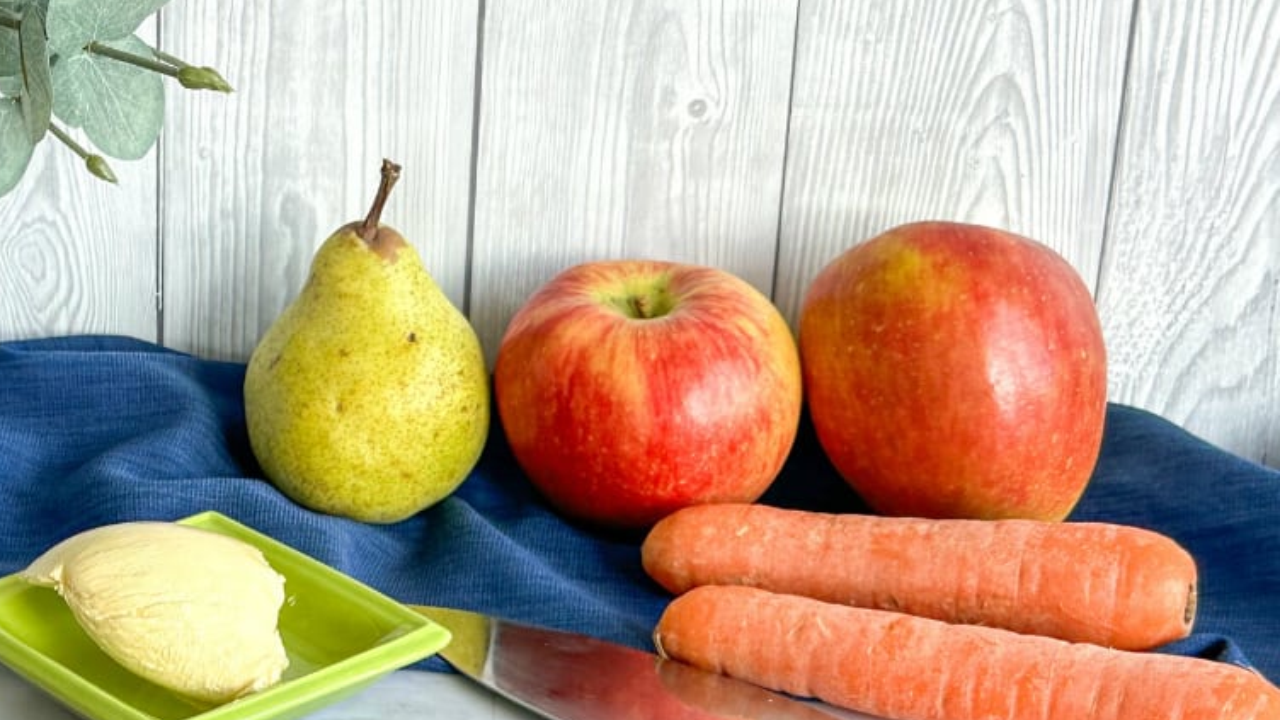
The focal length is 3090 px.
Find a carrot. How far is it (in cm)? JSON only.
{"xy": [942, 567], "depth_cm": 72.9}
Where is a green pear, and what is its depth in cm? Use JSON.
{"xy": [368, 382], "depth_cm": 75.3}
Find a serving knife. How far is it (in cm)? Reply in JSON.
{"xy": [680, 715], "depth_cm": 68.5}
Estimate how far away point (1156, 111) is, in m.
0.77
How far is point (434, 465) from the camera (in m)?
0.77
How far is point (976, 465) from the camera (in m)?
0.75
